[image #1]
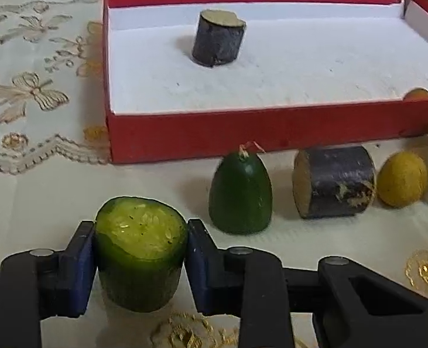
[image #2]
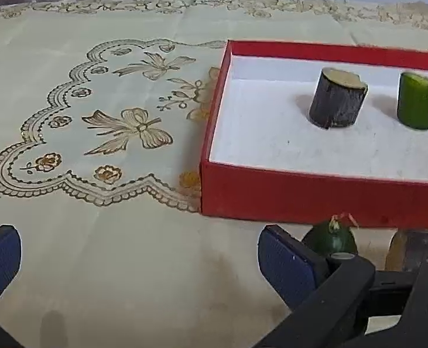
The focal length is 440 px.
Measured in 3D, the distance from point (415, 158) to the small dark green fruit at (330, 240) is 14.5cm.
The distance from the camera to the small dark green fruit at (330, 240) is 16.8cm.
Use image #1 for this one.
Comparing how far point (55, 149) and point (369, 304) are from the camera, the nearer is point (369, 304).
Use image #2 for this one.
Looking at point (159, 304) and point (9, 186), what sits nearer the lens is point (159, 304).
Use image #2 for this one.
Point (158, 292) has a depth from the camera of 18.8cm.
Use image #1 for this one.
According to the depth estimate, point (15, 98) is 28.3cm from the camera.
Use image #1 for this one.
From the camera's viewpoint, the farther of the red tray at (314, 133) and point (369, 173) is the red tray at (314, 133).
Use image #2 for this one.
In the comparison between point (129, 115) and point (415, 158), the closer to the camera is point (415, 158).
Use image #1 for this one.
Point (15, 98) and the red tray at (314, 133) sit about 20.2cm from each other.
